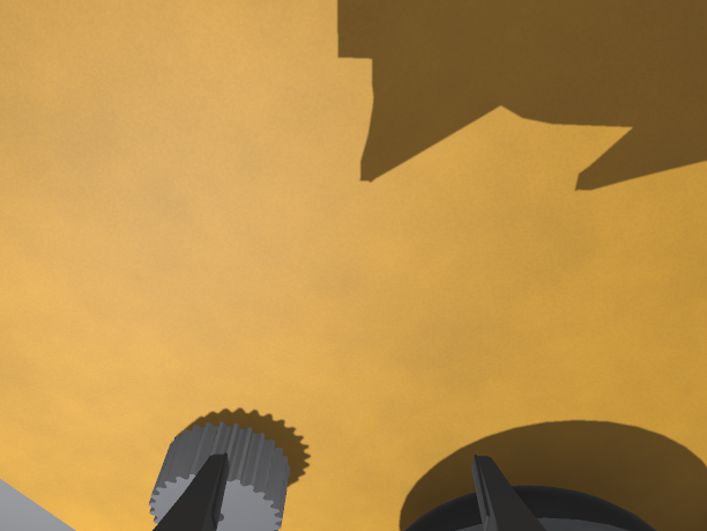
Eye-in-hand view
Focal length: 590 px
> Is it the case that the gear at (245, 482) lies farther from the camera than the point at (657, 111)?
yes
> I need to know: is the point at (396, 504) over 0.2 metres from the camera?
yes
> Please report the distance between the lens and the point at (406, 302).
approx. 18.7 centimetres
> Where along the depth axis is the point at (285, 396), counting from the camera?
approx. 21.2 centimetres
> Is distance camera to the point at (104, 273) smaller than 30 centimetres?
yes
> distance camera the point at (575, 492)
approx. 21.1 centimetres
